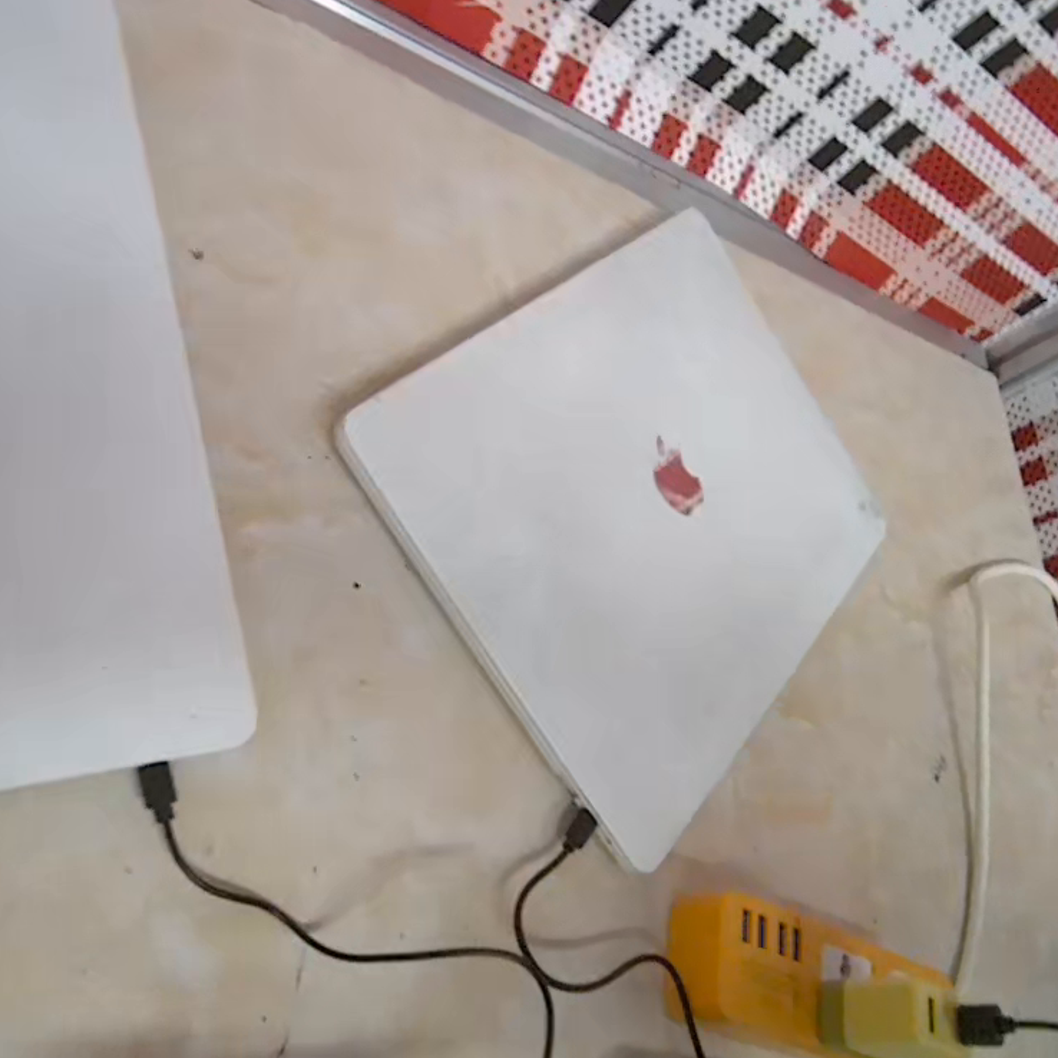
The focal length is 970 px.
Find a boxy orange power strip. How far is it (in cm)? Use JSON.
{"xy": [766, 962], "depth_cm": 39.5}
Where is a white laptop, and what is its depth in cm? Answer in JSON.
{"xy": [612, 485], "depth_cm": 44.6}
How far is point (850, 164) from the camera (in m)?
0.635
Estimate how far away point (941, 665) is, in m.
0.599
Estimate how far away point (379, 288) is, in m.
0.413
